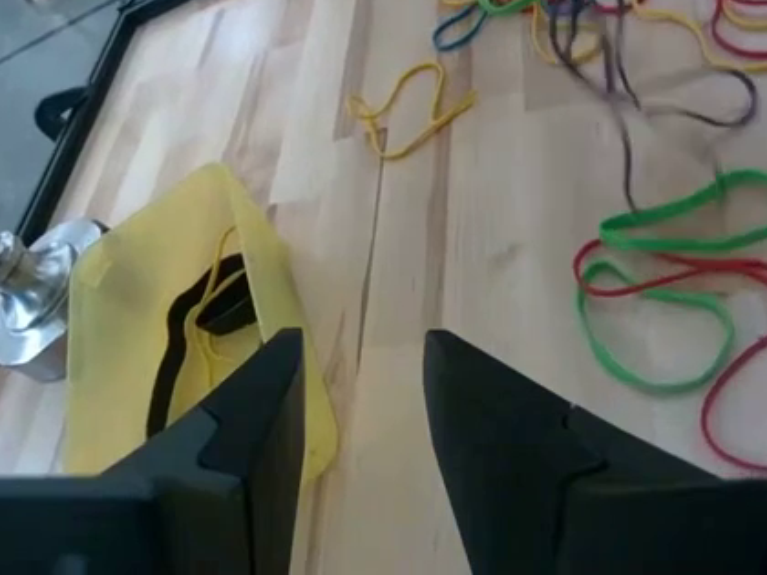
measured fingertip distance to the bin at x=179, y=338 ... 28.4cm.
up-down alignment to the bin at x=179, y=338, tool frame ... Down by 12.5cm.
